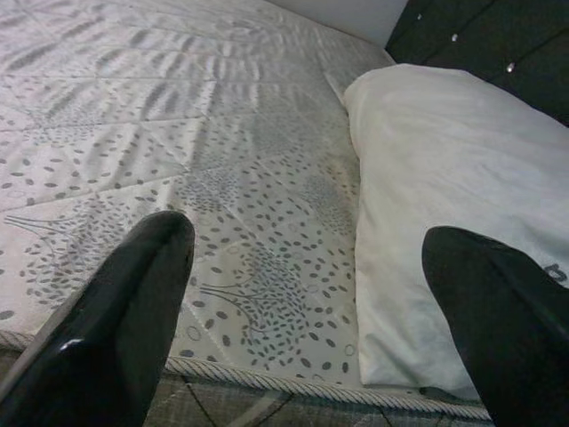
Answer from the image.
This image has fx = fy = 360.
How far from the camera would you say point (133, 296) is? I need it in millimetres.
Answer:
About 64 mm.
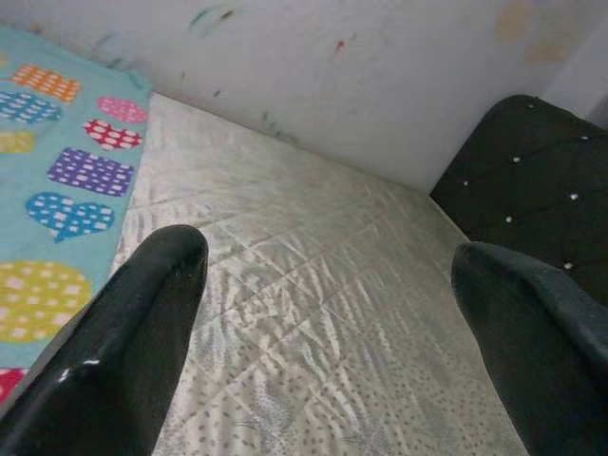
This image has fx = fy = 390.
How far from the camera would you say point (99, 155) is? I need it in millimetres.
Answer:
About 755 mm.
